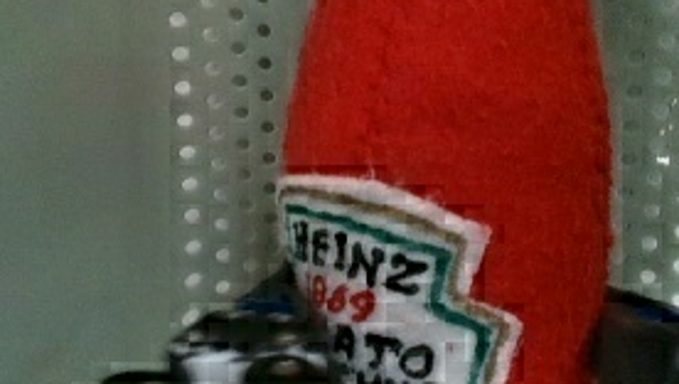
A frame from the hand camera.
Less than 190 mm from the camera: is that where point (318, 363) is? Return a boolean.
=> True
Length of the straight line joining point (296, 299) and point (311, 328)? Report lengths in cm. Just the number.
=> 1.0
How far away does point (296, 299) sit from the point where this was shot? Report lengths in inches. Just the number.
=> 5.4
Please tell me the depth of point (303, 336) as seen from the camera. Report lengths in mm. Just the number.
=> 124
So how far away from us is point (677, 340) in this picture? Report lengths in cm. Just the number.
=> 13.0
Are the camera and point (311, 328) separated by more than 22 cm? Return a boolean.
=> False
